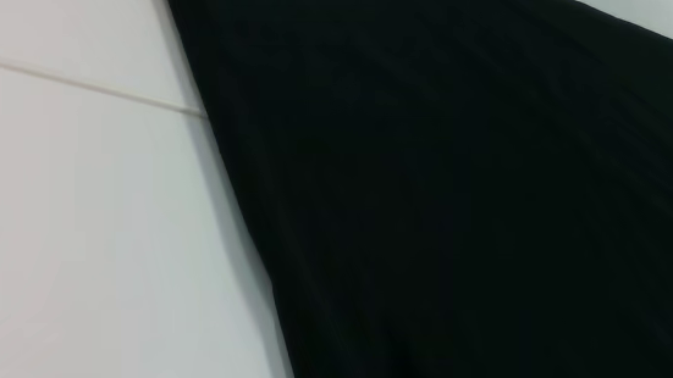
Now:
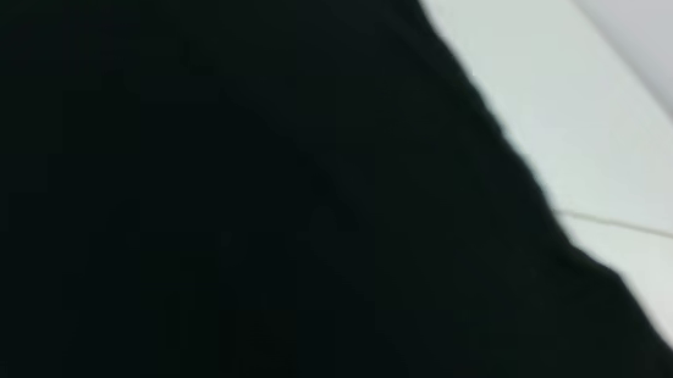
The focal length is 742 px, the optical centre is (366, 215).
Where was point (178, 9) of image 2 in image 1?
[556, 109]
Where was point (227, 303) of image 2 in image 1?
[647, 352]
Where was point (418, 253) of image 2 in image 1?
out of view
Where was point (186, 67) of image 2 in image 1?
[572, 157]
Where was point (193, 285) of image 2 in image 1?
[620, 335]
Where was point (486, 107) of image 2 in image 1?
out of view
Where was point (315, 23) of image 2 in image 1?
[656, 114]
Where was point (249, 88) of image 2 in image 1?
[620, 173]
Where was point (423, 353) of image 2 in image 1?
out of view
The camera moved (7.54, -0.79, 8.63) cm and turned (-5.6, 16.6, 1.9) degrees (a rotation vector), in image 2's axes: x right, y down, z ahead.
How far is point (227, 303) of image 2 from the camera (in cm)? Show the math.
Match in image 1: (647, 352)
Lens distortion: small
Corrected for the turn = (647, 352) rotated by (5.6, -16.6, -1.9) degrees = (421, 266)
Shift in x = 421 - 227 = 194 px
Pixels from centre = 421 - 366 = 55 px
Depth = (focal length * move right - pixels from centre * move ahead) / shift = (742 * 7.54 - 55 * 8.63) / 194 = (5594.68 - 474.65) / 194 = 5120.03 / 194 = 26.4 cm
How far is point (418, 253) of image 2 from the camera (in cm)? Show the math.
Match in image 1: out of view, so can't triangulate
Estimated depth: about 36.9 cm
